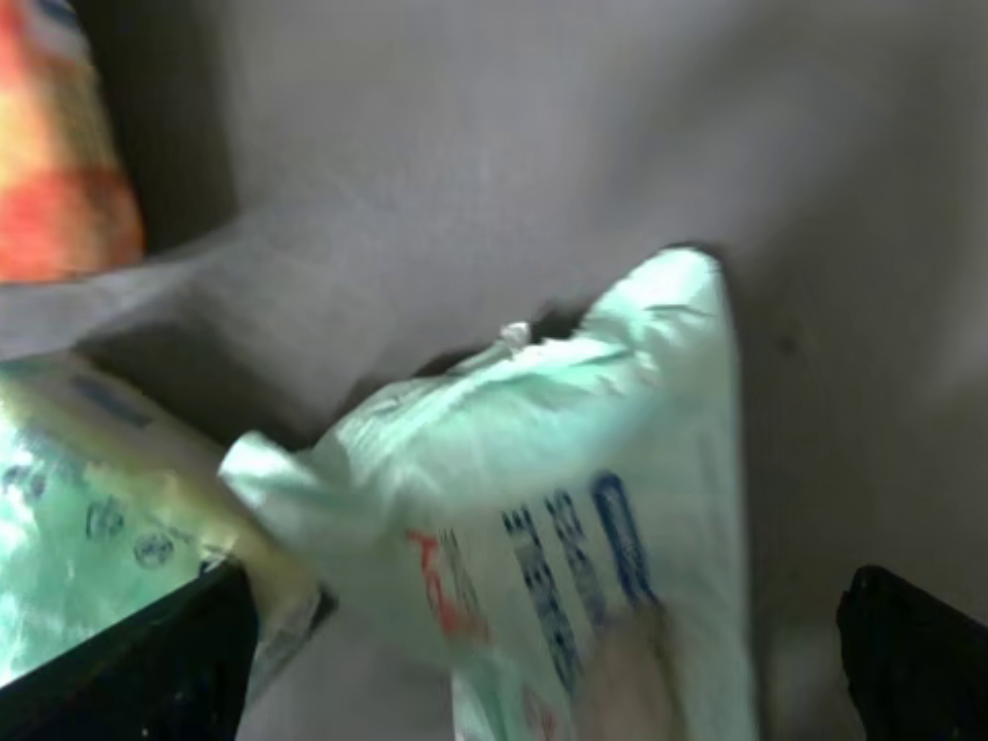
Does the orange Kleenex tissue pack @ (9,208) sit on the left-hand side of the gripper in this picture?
Yes.
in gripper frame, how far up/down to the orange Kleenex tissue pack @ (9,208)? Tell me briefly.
Move the gripper 55 mm up.
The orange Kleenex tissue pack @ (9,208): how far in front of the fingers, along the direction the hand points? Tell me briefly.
Approx. 8 mm.
